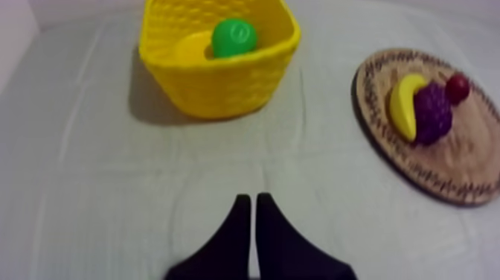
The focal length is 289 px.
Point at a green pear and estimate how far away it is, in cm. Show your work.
Position in the image: (234, 36)
Edges: (211, 41), (256, 32)
Size in the image = sqrt((256 - 211)^2 + (41 - 32)^2) = 46 px
Actual size: about 6.8 cm
Distance = focal length * actual size / size in the image = 289 * 6.8 / 46 = 42.7 cm
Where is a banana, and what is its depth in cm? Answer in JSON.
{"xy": [402, 108], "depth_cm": 35.5}
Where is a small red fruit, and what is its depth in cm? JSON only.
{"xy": [457, 88], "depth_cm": 39.1}
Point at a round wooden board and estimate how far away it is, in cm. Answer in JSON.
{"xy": [461, 164], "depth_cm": 34.2}
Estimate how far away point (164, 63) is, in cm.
28.1
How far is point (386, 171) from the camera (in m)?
0.341
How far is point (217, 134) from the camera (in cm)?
37.1
